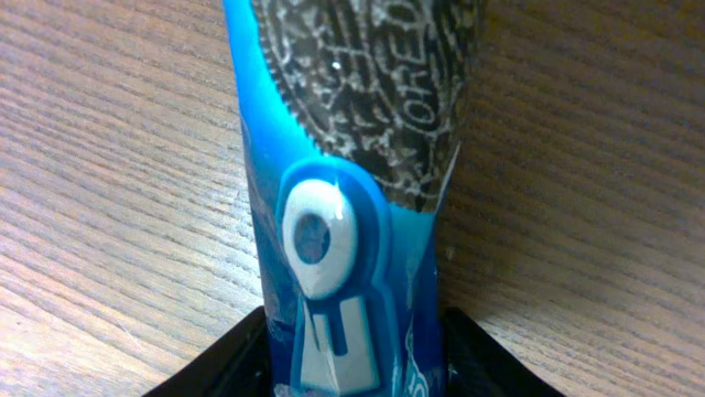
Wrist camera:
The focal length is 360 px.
Prompt: What's the depth to the blue Oreo pack near x=353, y=165?
A. 34 millimetres B. 56 millimetres
Response: B

Prompt: depth from camera for the spot at pixel x=632, y=165
A. 78 millimetres B. 43 millimetres
Response: A

Prompt: Estimate the distance between the camera and the spot at pixel x=655, y=194.
A. 146 millimetres B. 79 millimetres
Response: B

